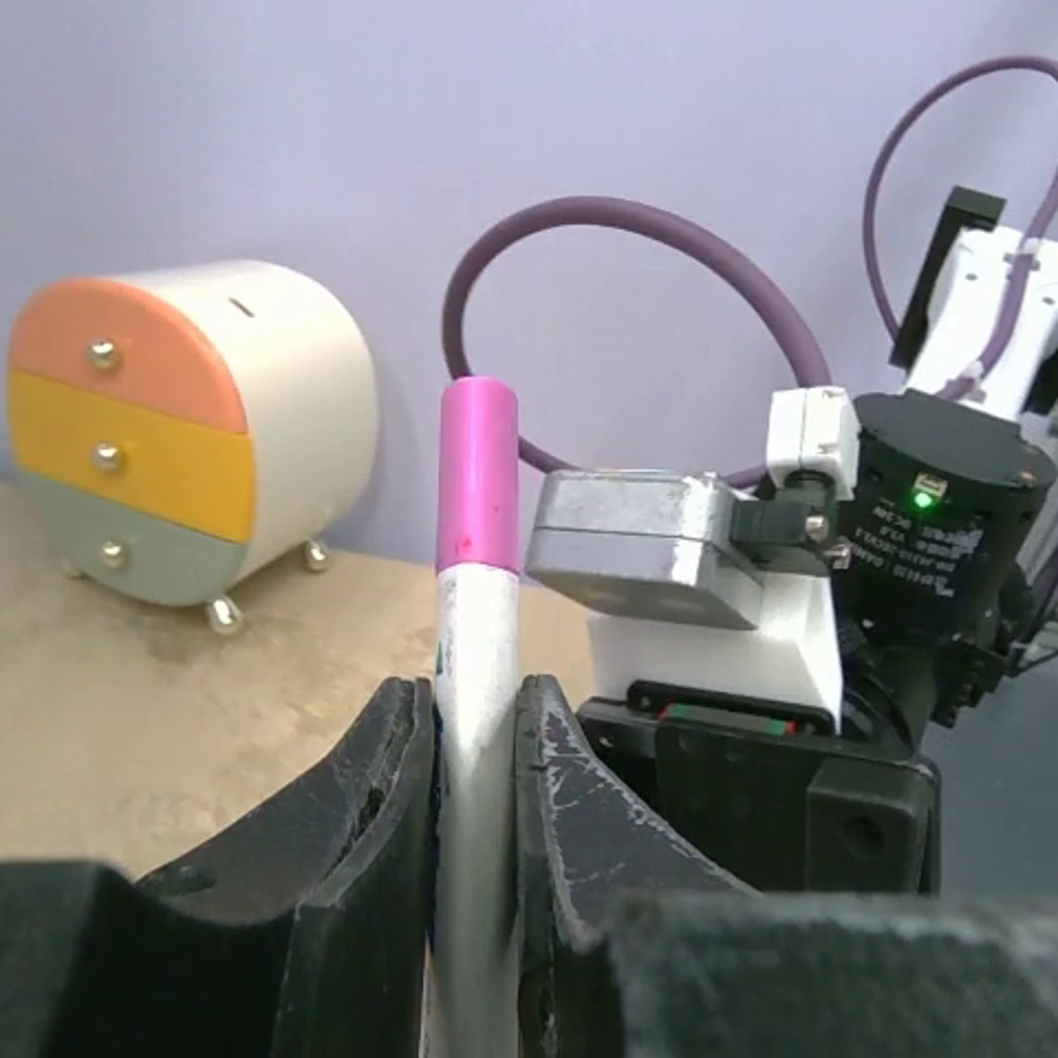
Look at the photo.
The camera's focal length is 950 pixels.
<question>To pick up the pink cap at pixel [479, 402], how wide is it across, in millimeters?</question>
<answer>Something like 12 millimetres.</answer>
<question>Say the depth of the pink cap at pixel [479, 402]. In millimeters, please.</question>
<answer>I'd estimate 149 millimetres.</answer>
